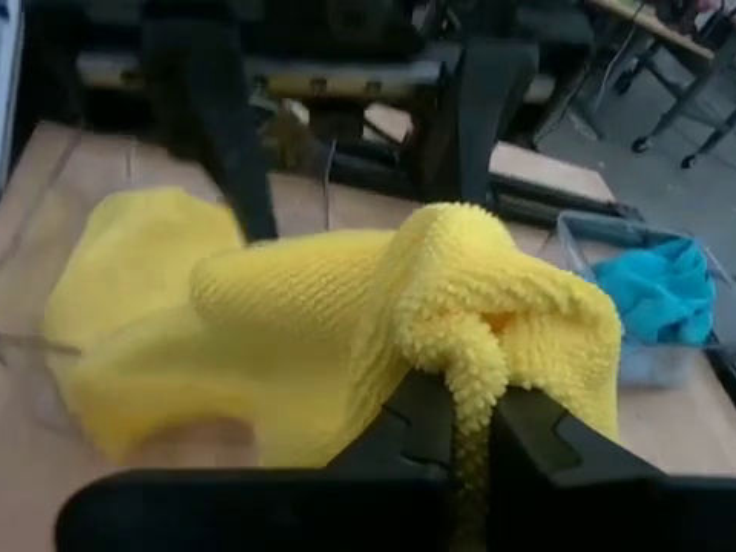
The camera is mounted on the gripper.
From the viewpoint of this photo, the yellow towel at [381, 331] is 88 millimetres away.
Along the camera's viewing axis, the spot at pixel [261, 488] is 36 millimetres out.
The spot at pixel [172, 203] appears at a camera distance of 330 millimetres.
Measured from the camera, the spot at pixel [66, 250] is 367 millimetres away.
In the comparison between the spot at pixel [167, 212] and the spot at pixel [318, 299], the closer to the camera is the spot at pixel [318, 299].
